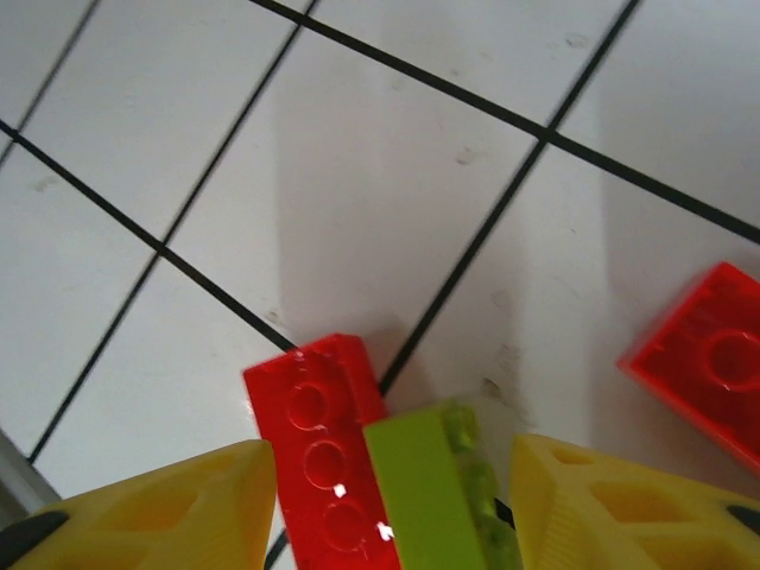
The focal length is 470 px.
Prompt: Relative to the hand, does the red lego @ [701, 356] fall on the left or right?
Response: Right, no doubt.

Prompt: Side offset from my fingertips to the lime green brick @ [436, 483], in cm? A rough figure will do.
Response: 1 centimetre to the right.

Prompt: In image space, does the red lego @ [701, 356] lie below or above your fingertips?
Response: In the picture, the red lego @ [701, 356] is above the fingertips.

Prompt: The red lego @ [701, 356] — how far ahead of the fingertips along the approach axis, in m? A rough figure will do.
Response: About 0.02 metres along the axis.

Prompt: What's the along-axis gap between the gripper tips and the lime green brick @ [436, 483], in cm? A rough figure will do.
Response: Approximately 1 centimetre.

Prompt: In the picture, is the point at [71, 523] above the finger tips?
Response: No.

